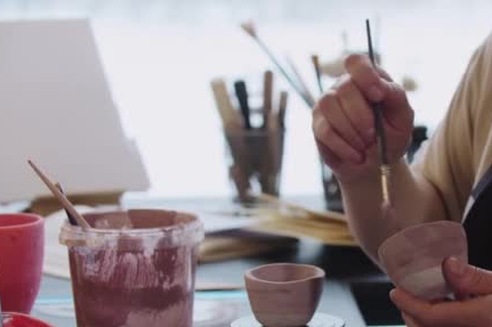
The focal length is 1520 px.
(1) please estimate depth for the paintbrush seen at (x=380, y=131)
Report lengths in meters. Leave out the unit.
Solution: 1.41
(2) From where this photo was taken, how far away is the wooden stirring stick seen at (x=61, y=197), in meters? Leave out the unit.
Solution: 1.29
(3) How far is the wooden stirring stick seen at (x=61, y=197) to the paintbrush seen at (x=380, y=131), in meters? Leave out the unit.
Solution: 0.30
